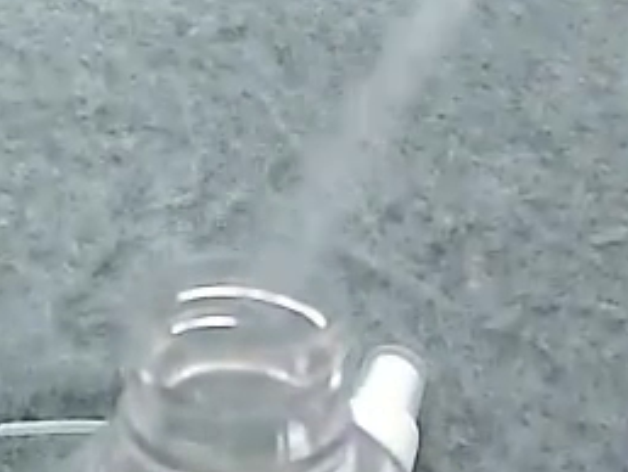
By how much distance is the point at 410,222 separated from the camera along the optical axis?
31.1 cm

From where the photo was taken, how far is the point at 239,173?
305 millimetres

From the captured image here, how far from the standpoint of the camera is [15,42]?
31.3 cm

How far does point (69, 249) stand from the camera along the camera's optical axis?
276mm

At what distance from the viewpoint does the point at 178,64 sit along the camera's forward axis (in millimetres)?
324

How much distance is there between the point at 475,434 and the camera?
275mm

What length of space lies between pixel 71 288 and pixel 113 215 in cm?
2.5

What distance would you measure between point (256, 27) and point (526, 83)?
0.09 m

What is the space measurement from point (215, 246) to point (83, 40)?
79 millimetres

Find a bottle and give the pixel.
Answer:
(217, 439)

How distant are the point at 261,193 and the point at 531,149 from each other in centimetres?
9.2

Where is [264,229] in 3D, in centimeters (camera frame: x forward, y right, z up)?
(29.5, -1.3, 0.2)

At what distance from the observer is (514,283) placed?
0.31 meters

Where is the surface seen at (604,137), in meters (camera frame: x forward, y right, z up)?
(0.354, 0.093, 0.031)

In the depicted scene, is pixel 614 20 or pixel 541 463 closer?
pixel 541 463

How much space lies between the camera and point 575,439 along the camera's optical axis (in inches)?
11.11
